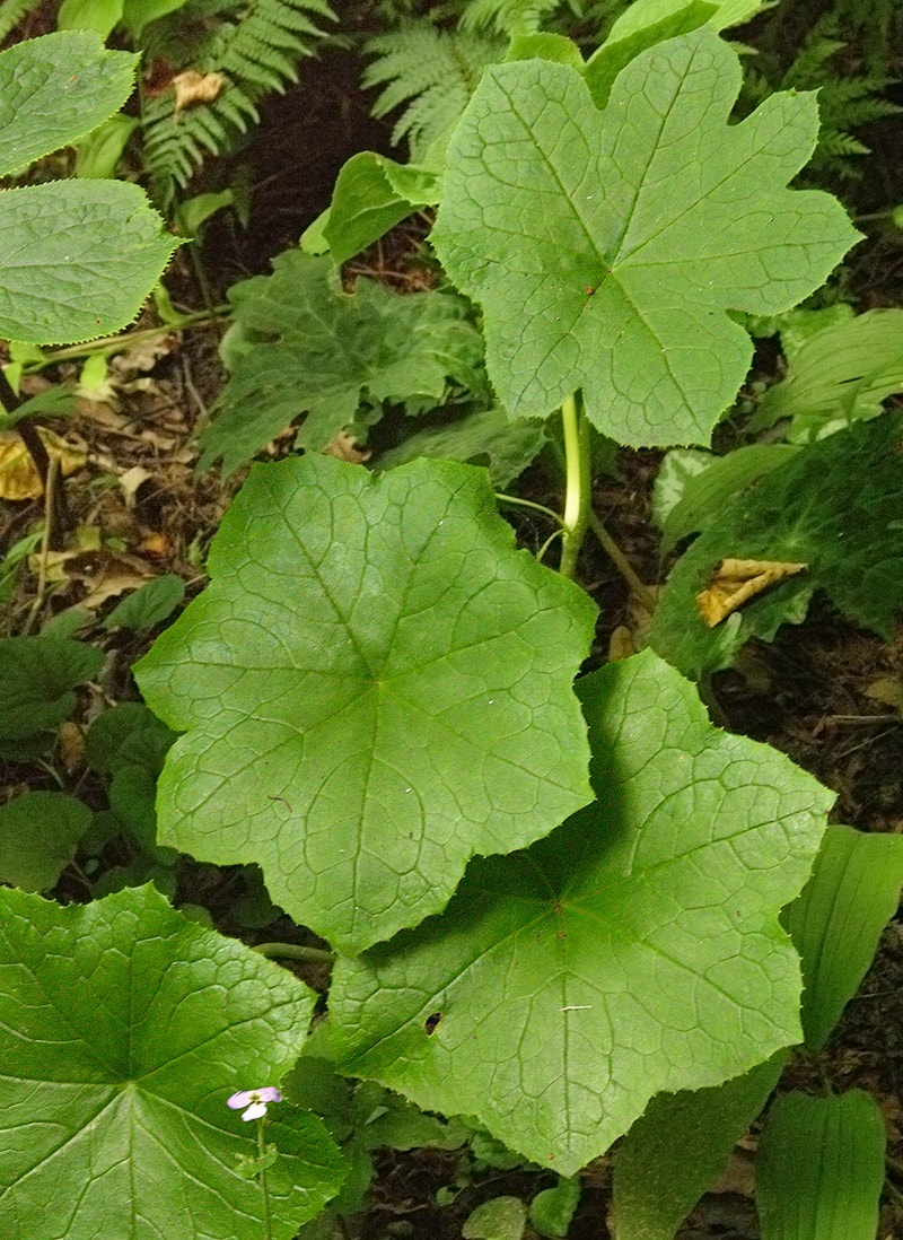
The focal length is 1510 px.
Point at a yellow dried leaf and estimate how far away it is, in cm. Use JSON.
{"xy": [739, 585], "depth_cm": 84.2}
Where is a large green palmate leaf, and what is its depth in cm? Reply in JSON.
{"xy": [605, 937], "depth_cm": 66.3}
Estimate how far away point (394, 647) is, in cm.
68.9
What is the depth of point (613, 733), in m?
0.695
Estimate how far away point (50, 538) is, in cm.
102.9
